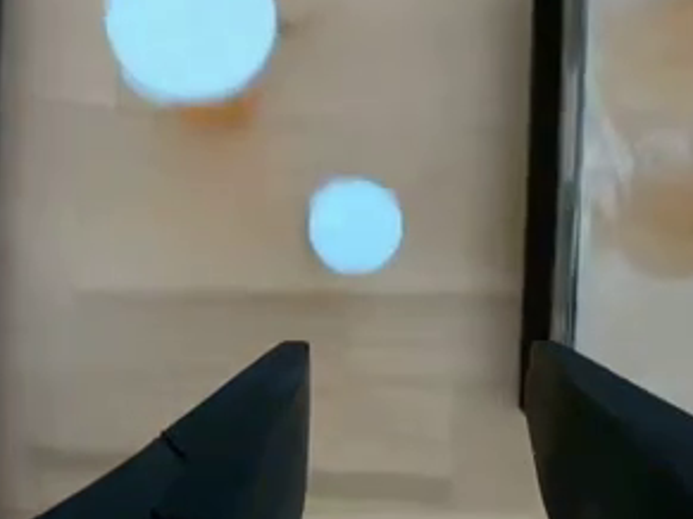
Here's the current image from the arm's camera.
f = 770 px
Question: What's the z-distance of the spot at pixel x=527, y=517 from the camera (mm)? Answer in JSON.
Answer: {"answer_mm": 289}

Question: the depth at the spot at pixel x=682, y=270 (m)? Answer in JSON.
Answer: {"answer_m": 0.245}

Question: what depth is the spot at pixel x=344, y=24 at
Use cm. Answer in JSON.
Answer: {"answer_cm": 27.5}

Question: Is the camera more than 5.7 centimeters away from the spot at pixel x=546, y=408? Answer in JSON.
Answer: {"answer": true}

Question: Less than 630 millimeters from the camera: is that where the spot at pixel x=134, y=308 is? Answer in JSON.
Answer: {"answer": true}

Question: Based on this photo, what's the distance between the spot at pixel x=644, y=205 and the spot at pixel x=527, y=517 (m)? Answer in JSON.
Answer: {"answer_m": 0.125}

